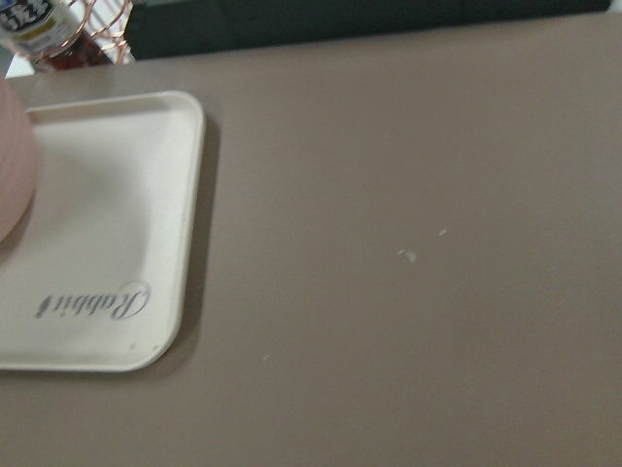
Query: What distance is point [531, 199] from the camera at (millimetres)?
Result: 299
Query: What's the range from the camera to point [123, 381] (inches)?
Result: 11.5
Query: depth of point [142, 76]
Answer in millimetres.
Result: 420
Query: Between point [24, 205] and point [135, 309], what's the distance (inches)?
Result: 5.6
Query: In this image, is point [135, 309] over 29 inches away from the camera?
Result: No
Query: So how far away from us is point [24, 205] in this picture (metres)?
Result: 0.361
